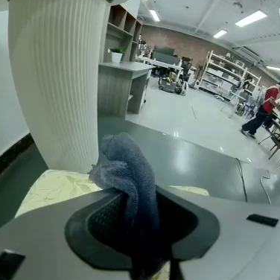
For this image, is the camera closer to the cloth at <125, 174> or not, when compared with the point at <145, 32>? Yep
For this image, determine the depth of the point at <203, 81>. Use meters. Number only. 4.56
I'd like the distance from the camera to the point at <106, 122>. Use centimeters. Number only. 95
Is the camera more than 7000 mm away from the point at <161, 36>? Nope
